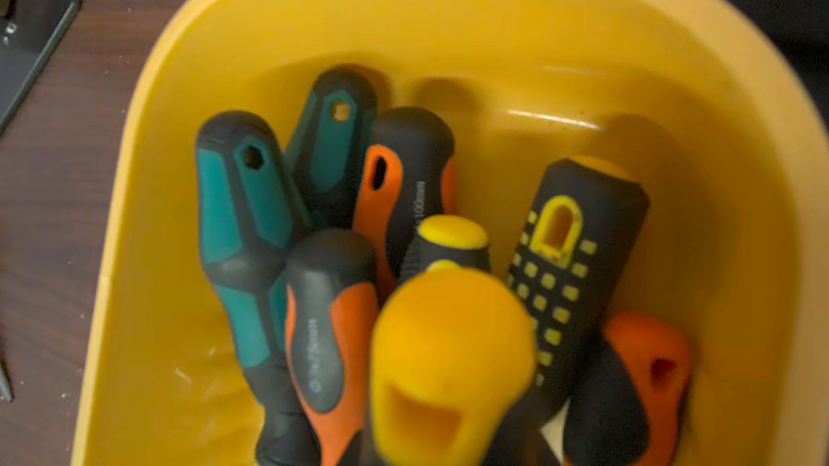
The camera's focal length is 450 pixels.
- Which direction, right or left, would you tug the dark metal base plate at (5, 65) to get it farther from the middle of the image?
- left
- For the dark metal base plate at (5, 65) to be deleted by the crop, which half of the frame should be trimmed off, left or right?
- left
